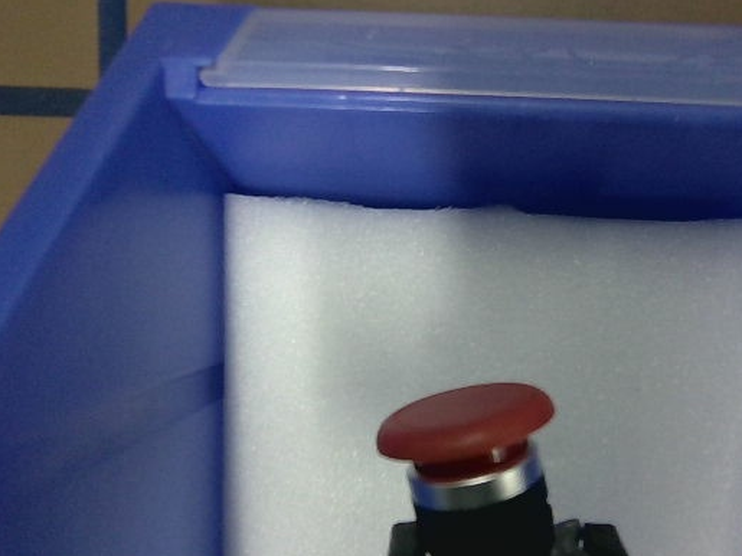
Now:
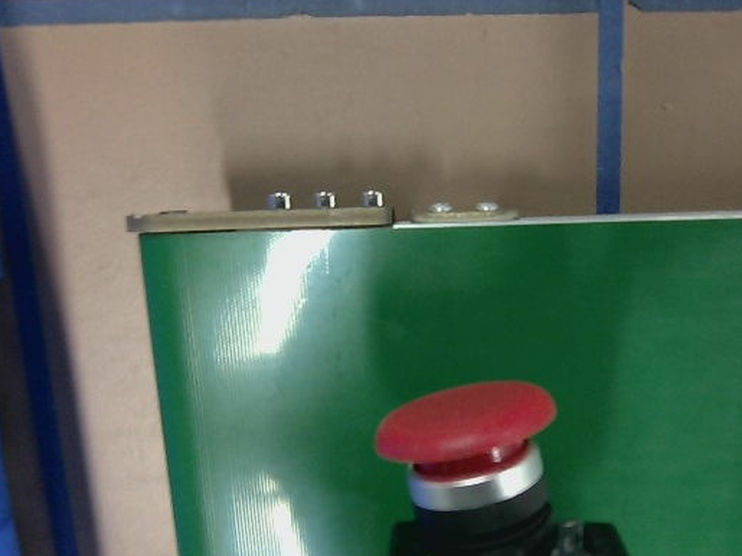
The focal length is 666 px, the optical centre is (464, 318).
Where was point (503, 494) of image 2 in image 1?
moved
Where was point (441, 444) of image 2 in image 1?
moved
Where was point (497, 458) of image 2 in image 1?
moved
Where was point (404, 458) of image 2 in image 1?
moved
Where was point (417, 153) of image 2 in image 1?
out of view
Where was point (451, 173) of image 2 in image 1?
out of view
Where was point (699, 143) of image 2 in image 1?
out of view
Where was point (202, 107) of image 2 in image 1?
out of view
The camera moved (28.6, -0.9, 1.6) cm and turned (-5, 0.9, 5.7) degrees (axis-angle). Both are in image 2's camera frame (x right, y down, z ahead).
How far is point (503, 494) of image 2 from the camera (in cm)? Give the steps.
Match in image 1: it moved, so can't triangulate
Estimated depth ≈ 14.2 cm
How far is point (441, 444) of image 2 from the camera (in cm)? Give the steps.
Match in image 1: it moved, so can't triangulate
Estimated depth ≈ 14.4 cm
